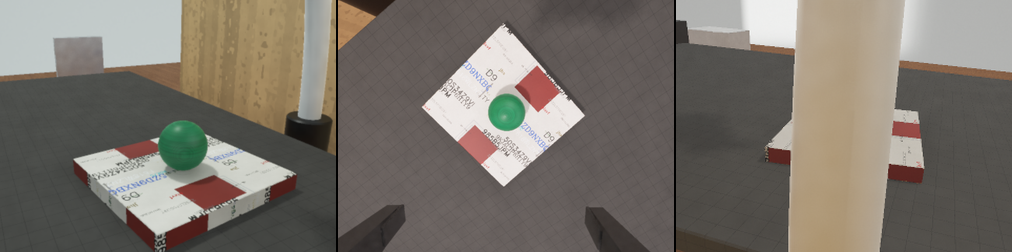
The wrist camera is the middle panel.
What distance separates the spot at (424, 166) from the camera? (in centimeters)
I'd estimate 51.2 cm.
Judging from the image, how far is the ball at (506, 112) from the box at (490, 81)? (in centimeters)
I'd say 8.8 cm.
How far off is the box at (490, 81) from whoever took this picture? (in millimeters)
It's 451 mm away.
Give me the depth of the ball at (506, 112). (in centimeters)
Looks like 39.5 cm.
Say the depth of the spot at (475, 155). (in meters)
0.480 m from the camera.
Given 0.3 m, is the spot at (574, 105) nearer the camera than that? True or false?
False
